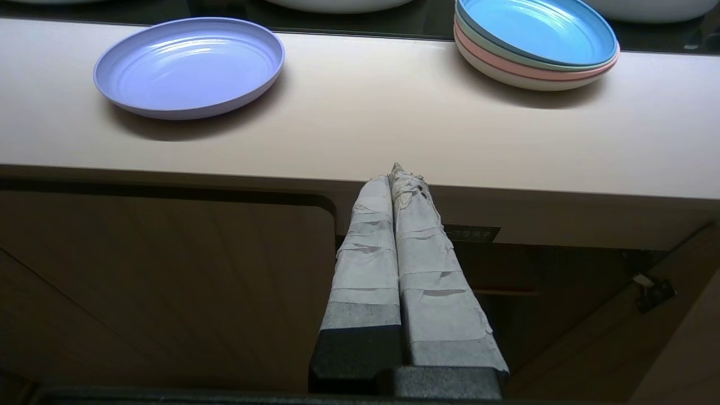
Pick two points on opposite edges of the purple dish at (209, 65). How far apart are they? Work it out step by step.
Real size ≈ 19.2 cm
Opposite edges: (94, 80), (284, 57)
Apparent size = √((284 - 94)² + (80 - 57)²) = 191 px
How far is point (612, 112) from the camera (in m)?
0.401
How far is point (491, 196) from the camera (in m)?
0.330
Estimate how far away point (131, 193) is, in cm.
33.8
